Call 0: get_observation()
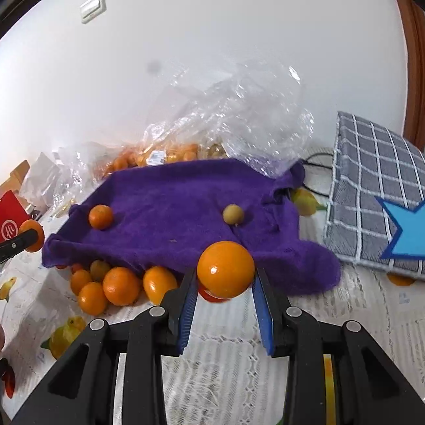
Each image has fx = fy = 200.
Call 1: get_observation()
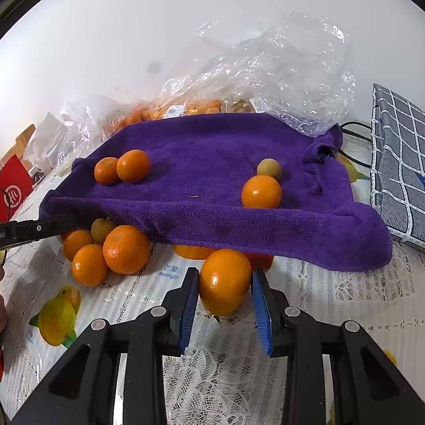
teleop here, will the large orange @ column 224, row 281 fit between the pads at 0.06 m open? yep
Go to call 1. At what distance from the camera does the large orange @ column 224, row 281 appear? Depth: 0.106 m.
